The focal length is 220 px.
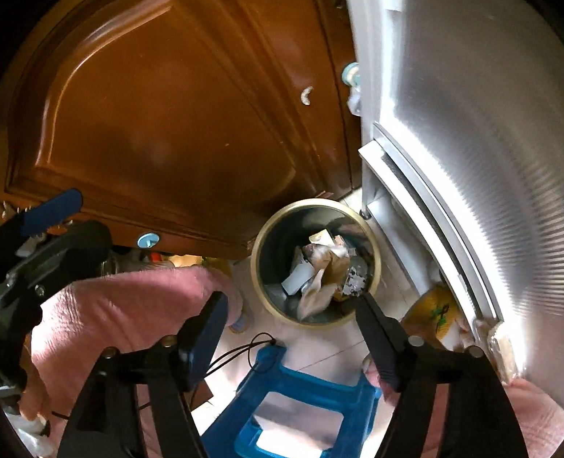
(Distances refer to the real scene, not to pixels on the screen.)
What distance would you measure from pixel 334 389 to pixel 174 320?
1.245 feet

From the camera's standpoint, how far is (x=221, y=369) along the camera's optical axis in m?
0.671

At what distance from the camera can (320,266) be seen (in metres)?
0.493

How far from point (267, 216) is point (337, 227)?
0.165 m

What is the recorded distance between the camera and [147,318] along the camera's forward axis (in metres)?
0.289

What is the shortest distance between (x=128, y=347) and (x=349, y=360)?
55.5cm

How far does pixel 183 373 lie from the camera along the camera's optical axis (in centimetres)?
6.2

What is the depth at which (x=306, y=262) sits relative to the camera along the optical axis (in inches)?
19.90

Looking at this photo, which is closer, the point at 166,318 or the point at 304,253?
the point at 166,318

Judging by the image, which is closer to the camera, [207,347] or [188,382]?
[188,382]

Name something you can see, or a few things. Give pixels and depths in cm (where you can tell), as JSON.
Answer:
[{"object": "trash", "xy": [324, 273], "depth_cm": 49.3}, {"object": "blue stool", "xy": [300, 402]}, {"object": "yellow bag", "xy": [438, 312]}]

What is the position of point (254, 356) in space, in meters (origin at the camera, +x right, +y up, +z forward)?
(-0.091, -0.406, 0.639)

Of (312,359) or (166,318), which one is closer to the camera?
(166,318)

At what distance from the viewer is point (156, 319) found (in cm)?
30.2

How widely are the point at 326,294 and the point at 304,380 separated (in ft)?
0.734

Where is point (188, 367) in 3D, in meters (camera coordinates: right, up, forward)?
(-0.034, -0.048, 0.064)

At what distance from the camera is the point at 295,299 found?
510mm

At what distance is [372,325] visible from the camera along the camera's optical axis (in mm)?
87
